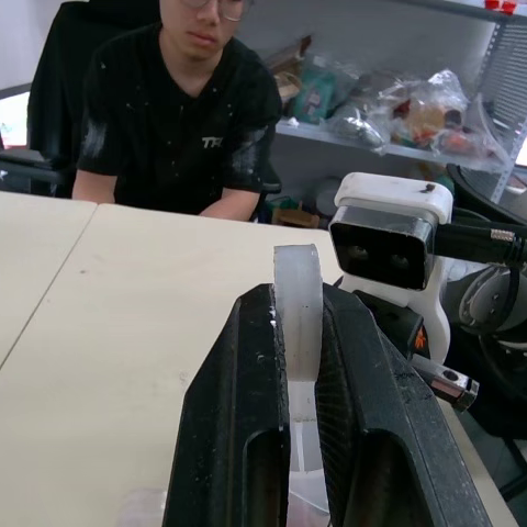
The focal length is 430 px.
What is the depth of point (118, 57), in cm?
82.8
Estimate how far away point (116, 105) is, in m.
0.834
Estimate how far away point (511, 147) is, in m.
1.418
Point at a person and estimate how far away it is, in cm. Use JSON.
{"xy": [177, 110], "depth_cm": 84.7}
